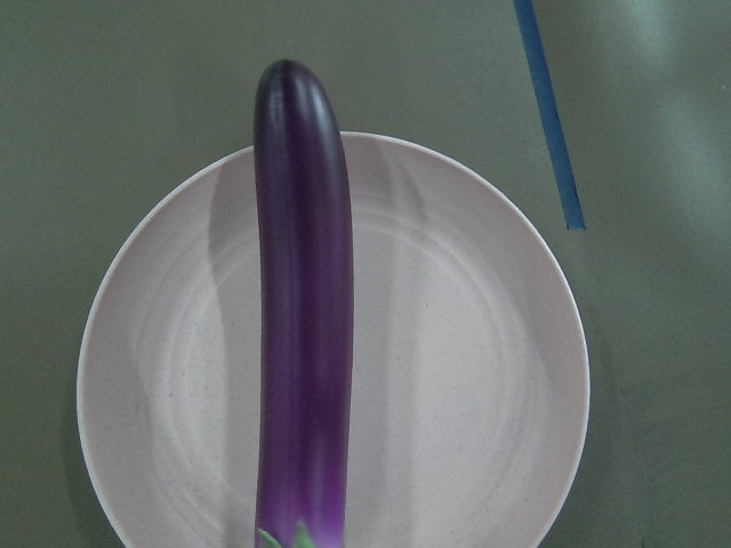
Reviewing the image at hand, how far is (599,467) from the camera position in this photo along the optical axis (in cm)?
27.2

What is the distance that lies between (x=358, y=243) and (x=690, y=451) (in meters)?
0.20

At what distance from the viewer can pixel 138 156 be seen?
0.27 metres

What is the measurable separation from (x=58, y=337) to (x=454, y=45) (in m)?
0.26

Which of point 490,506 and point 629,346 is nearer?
point 490,506

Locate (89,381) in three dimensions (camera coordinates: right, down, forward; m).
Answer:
(-0.118, 0.045, 0.227)

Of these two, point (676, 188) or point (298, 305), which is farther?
point (676, 188)

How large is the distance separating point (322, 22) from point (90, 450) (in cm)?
24.3

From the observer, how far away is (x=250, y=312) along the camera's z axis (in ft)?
0.86

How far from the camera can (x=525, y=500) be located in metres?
0.25

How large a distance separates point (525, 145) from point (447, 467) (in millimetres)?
176

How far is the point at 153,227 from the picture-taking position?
239 millimetres

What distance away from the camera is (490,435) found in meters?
0.26

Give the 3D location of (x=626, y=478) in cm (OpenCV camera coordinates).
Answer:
(13.4, 10.4, 27.2)

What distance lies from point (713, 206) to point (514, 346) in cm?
14.5

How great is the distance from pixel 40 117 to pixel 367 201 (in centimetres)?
17.4

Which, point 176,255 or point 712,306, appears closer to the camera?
point 176,255

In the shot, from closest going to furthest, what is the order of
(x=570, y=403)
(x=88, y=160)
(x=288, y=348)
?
(x=288, y=348), (x=570, y=403), (x=88, y=160)

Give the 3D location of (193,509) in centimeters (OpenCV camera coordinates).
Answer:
(-7.9, 10.6, 24.2)

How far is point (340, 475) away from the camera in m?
0.23

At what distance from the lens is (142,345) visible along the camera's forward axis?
24.6 centimetres

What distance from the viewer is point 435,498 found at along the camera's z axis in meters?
0.26

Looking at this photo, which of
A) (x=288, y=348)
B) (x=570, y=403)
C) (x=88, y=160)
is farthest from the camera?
(x=88, y=160)
